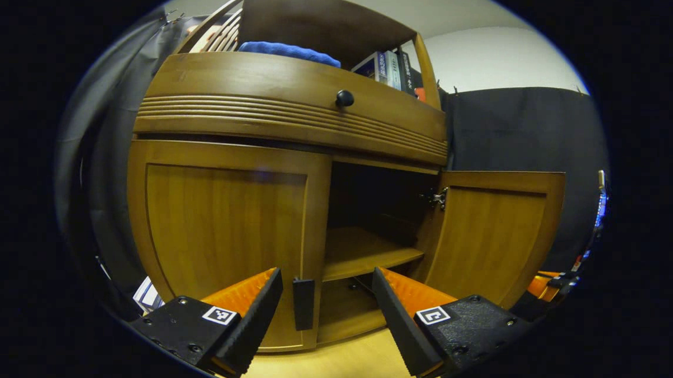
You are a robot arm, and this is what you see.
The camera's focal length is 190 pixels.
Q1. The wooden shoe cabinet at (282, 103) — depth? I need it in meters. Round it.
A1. roughly 0.20 meters

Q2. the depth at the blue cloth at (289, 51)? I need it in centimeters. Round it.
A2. roughly 22 centimeters

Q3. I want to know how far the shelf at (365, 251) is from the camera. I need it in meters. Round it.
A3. roughly 0.39 meters

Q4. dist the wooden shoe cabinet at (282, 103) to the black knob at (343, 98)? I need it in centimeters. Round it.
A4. roughly 8 centimeters

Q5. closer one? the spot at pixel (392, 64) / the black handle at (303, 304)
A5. the black handle at (303, 304)

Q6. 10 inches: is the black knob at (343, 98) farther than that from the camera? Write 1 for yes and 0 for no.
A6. 0

